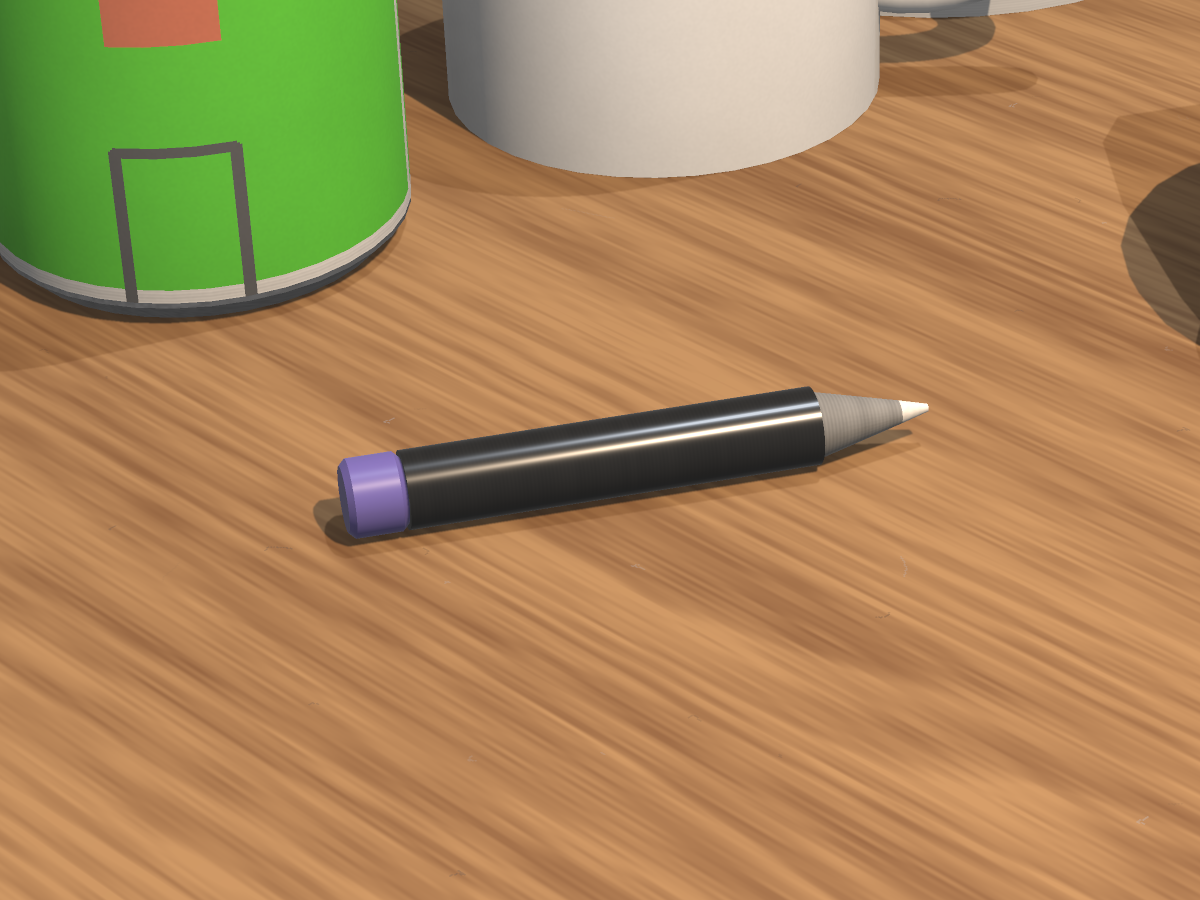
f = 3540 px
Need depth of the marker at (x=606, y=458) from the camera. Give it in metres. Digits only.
0.536
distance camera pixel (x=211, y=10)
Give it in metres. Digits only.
0.566
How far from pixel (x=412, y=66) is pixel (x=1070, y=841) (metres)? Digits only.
0.265
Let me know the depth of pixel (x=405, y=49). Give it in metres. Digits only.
0.686
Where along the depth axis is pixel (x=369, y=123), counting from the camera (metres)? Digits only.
0.596
